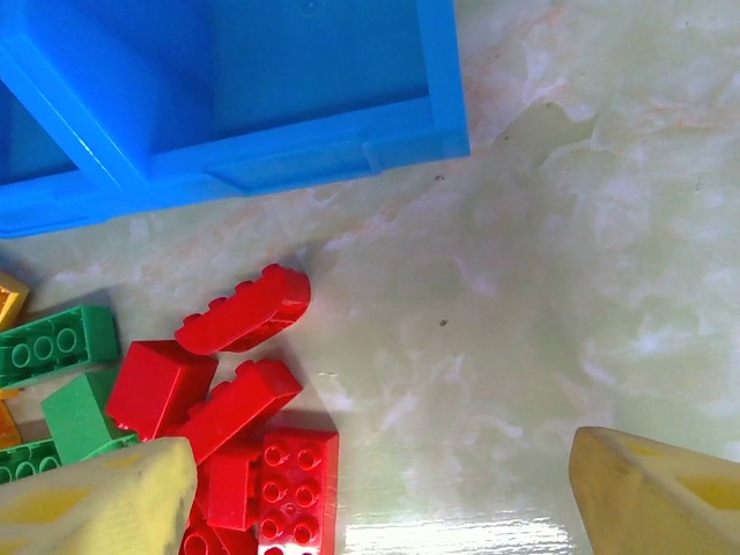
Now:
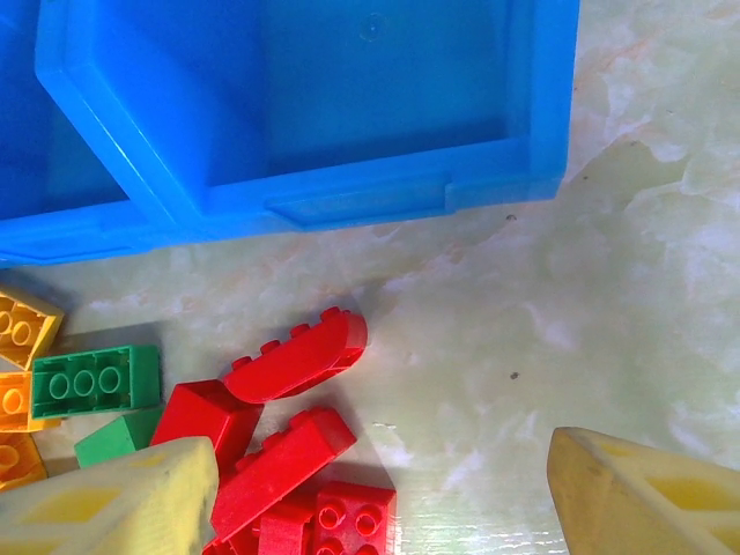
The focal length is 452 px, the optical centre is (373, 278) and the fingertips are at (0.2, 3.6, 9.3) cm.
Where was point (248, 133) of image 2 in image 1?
[193, 106]
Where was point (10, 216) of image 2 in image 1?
out of view
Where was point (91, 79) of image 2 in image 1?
[29, 52]
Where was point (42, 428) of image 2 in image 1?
[11, 395]
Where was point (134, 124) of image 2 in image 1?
[74, 95]
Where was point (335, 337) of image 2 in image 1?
[274, 290]
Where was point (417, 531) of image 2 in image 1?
[359, 468]
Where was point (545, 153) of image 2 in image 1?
[445, 110]
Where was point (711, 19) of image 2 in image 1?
out of view
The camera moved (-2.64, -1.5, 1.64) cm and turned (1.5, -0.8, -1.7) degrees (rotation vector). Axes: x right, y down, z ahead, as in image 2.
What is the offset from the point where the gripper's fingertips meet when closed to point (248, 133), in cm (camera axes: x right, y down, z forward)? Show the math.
In image 1: (193, 106)
Lens distortion: small
With the camera's turn undone = (193, 106) rotated by (-1.5, 0.8, 1.7) degrees = (207, 115)
Shift in x = 207 − 248 = -41 px
Pixels from centre = 207 − 373 = -166 px
Depth = (focal length × move right − pixels from centre × move ahead) ÷ shift = (452 × (-2.64) − (-166) × 1.64) ÷ (-41) = (-1193.28 − (-272.24)) ÷ (-41) = -921.04 ÷ (-41) = 22.5 cm
Right of the camera = (x − centre x) × depth ÷ focal length = (248 − 373) × 22.5 ÷ 452 = -6.2 cm
Down from the camera = (y − centre y) × depth ÷ focal length = (133 − 278) × 22.5 ÷ 452 = -7.2 cm
Offset = (right, down, depth) − fingertips = (-6.2, -7.2, 22.5) − (0.2, 3.6, 9.3) = (-6.4, -10.8, 13.2) cm
Would closing now pinch that exact spot? no
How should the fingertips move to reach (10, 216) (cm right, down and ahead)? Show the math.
In image 1: out of view, so can't triangulate
Estimated depth ≈ 25.2 cm
Right of the camera ≈ -20.5 cm
Down from the camera ≈ -3.5 cm
Offset = (right, down, depth) − fingertips = (-20.5, -3.5, 25.2) − (0.2, 3.6, 9.3) = (-20.7, -7.1, 15.9) cm
Would closing now pinch that exact spot? no
